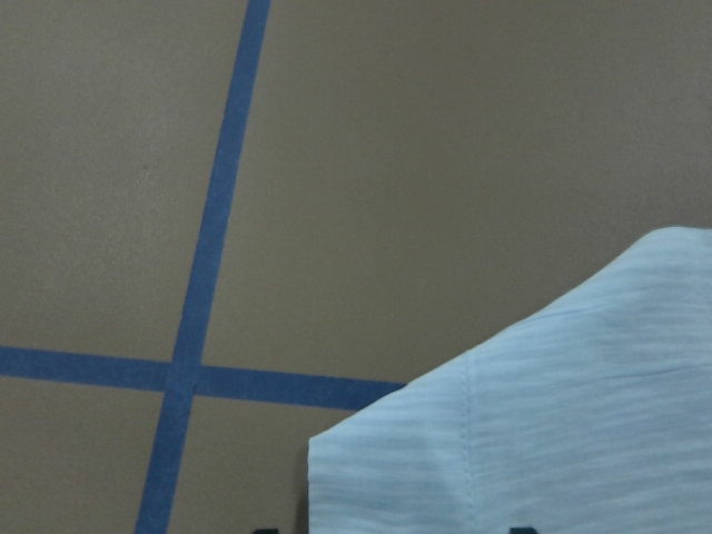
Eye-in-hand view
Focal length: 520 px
How far away from the viewer does the point at (592, 175) sit, in centimetres?
19.2
Check whether the distance from the camera to the point at (553, 214) is below 40 cm.
Yes.
Work out how far the point at (536, 90) is from the camera's viewpoint. In centimetres, please.
20.6
If I'm looking through this camera, how far away is the point at (287, 250), in centimetres?
18.8
